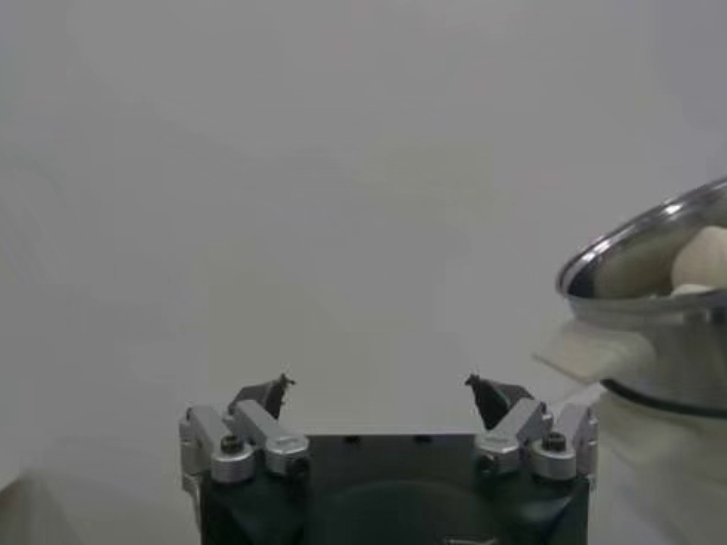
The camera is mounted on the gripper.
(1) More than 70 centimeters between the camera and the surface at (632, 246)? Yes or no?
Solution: no
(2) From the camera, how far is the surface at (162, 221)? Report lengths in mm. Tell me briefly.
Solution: The range from the camera to the surface at (162, 221) is 605 millimeters.
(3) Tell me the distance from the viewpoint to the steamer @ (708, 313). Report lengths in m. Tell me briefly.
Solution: From the lens, the steamer @ (708, 313) is about 0.250 meters away.
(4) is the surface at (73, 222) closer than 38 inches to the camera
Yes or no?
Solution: yes
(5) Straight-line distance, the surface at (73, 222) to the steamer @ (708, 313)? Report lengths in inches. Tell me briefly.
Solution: A straight line from the surface at (73, 222) to the steamer @ (708, 313) would be 25.6 inches long.
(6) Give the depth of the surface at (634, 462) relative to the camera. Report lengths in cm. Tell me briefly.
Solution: The surface at (634, 462) lies at roughly 29.1 centimeters from the camera.
